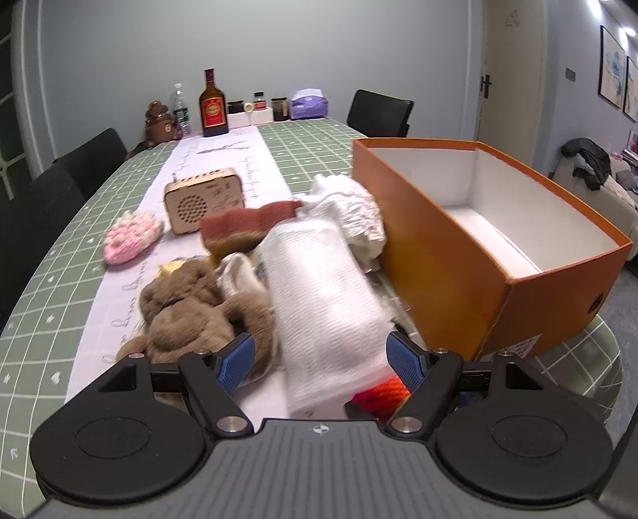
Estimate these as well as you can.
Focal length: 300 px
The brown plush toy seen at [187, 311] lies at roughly 20.5 centimetres from the camera.
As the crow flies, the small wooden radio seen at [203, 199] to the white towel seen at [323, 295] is 27.8 centimetres.
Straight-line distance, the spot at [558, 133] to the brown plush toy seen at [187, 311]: 267.4 centimetres.
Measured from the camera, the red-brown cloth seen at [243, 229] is 29.0 centimetres away.
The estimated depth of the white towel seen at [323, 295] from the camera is 19.1 centimetres.
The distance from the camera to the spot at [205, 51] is 87.1 centimetres.
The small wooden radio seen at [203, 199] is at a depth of 38.6 centimetres.
